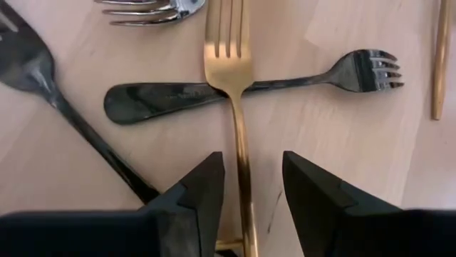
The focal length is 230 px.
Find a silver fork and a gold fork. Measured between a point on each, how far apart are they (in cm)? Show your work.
Silver fork: at (154, 11), depth ≈ 11.2 cm
Gold fork: at (229, 70), depth ≈ 11.4 cm
Offset in the image plane ≈ 4.6 cm
Depth offset = 11.4 - 11.2 = 0.2 cm
Total distance = √(offset in the image plane² + depth offset²) = √(4.6² + 0.2²) = 4.6 cm
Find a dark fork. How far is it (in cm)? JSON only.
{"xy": [363, 73], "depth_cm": 12.6}
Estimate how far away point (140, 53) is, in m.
0.11
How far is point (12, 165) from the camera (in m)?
0.09
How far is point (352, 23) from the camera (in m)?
0.14
